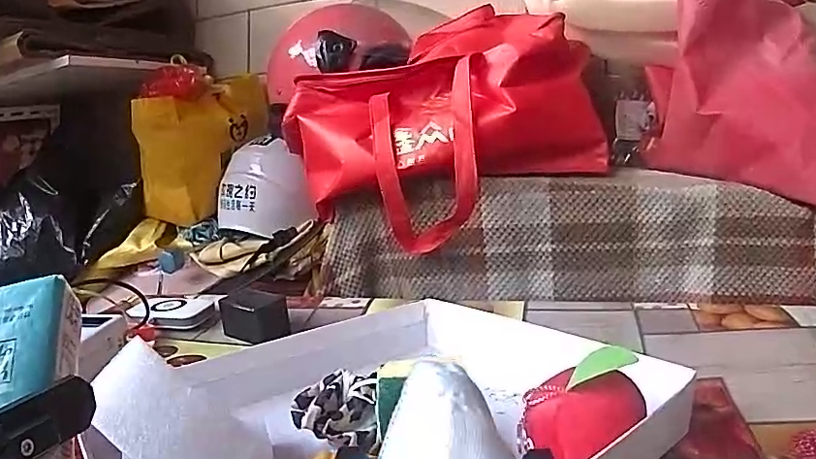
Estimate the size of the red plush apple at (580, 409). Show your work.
True span ~ 6.0 cm
Endpoints: (531, 445), (626, 376)
Apparent span = sqrt((626 - 531)**2 + (445 - 376)**2) = 117 px
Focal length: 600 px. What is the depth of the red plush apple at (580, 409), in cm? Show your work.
Distance = focal length * true span / apparent span = 600 * 6.0 / 117 = 30.8 cm
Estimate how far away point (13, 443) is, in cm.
12.9
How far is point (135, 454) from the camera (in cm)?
24.9
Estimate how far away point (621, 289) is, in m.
0.697
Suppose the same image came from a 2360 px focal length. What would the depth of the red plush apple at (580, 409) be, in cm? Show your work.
Distance = focal length * true span / apparent span = 2360 * 6.0 / 117 = 121.0 cm
